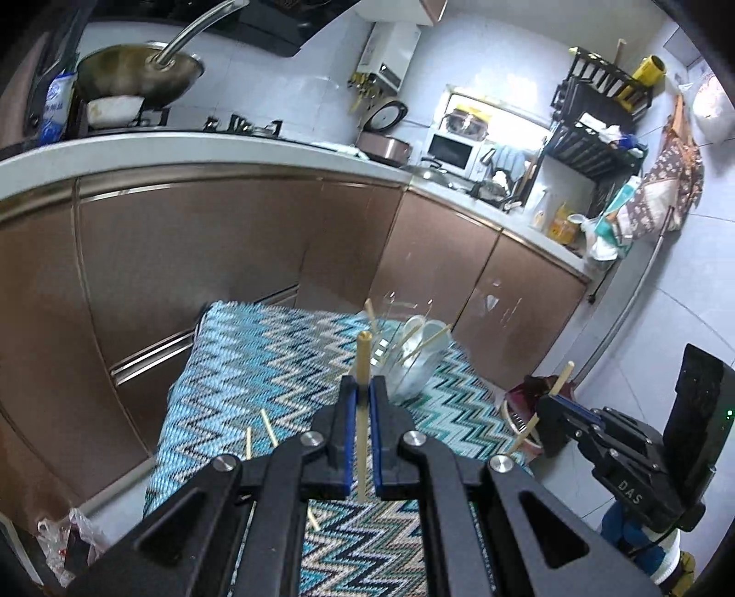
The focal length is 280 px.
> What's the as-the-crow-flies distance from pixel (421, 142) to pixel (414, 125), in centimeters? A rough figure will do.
13 cm
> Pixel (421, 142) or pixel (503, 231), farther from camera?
pixel (421, 142)
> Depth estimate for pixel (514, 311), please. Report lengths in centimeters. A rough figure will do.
110 cm
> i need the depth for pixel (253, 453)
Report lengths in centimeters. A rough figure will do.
32 cm
